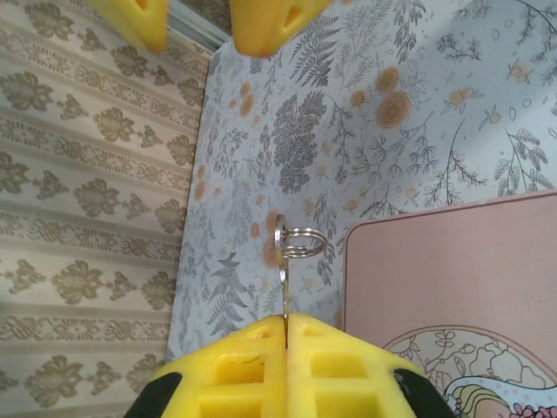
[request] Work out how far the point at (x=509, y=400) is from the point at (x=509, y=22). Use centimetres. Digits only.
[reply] 29.1
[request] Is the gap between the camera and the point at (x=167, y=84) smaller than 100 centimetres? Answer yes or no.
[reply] yes
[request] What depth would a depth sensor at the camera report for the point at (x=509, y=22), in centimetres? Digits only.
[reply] 28.4
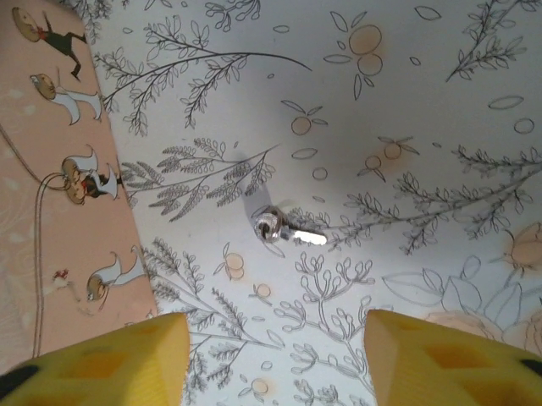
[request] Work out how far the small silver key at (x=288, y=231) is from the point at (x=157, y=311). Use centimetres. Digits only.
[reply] 9.0
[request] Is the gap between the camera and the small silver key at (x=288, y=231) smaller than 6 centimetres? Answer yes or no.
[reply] no
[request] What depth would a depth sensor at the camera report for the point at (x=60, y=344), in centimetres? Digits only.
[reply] 12.5
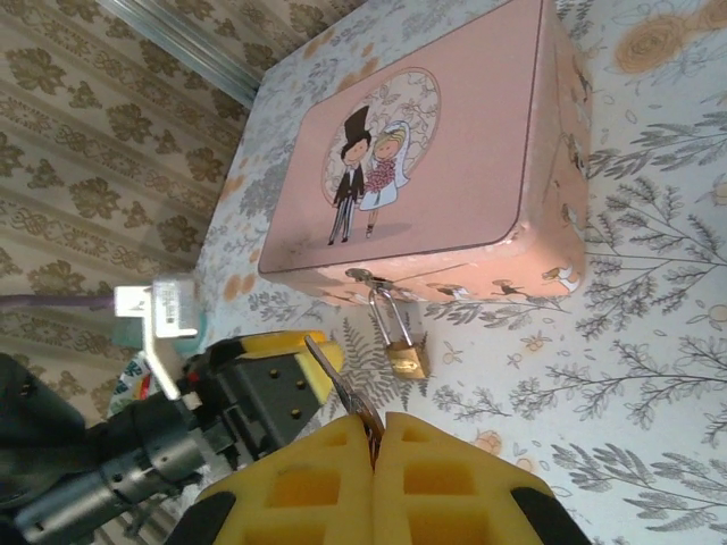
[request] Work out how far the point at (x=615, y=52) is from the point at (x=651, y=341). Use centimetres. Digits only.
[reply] 21.3
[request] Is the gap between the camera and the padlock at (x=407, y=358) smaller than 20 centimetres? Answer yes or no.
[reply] no
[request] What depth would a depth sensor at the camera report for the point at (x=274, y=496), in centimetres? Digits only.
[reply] 6.8
